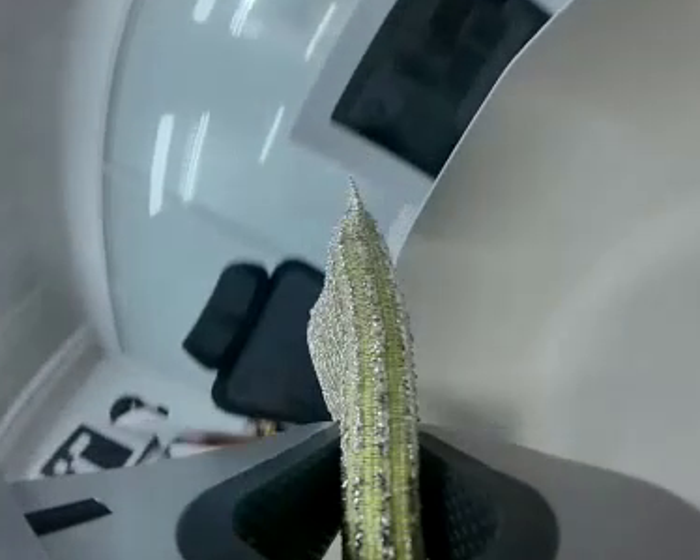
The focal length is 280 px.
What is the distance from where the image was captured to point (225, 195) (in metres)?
1.440

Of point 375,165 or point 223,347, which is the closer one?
point 375,165

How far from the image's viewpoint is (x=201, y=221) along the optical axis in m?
1.561

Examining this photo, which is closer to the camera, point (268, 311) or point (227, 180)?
point (268, 311)

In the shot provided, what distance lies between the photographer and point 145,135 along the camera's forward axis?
4.314 ft

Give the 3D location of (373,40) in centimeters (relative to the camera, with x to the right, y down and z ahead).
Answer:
(2.1, -26.5, 25.9)

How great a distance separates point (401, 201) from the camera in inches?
13.86

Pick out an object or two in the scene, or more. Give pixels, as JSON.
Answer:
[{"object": "scrubber", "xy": [369, 399]}]

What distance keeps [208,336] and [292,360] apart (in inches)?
9.83

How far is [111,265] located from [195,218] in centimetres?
110.0

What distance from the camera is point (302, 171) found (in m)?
1.291

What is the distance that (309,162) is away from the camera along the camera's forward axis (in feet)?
4.138

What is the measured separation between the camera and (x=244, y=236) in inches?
61.39

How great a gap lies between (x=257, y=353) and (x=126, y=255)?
1816mm

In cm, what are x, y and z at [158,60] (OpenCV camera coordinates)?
(-98.0, -108.4, 107.7)

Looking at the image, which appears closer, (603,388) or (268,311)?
(603,388)

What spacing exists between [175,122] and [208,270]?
2.954 ft

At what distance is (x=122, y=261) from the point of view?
1886 mm
